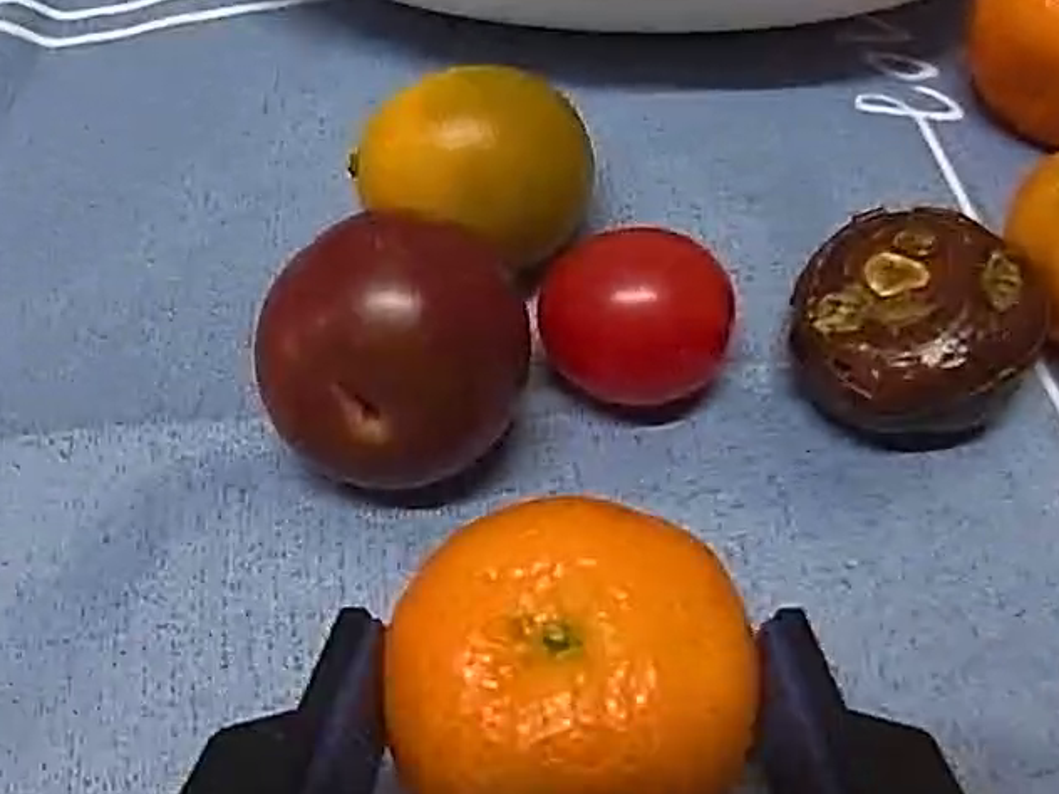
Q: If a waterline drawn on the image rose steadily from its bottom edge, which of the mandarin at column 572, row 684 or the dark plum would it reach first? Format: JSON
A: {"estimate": "the mandarin"}
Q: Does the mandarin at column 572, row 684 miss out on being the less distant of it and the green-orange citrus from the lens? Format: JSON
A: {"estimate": "no"}
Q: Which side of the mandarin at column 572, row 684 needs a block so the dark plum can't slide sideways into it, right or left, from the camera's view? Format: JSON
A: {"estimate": "left"}
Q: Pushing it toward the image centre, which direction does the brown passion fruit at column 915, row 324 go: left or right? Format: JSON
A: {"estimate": "left"}
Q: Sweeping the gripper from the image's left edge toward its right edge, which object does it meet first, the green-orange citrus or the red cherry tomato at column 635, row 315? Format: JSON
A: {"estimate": "the green-orange citrus"}
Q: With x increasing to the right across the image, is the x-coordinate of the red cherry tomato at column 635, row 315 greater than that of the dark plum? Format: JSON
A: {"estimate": "yes"}
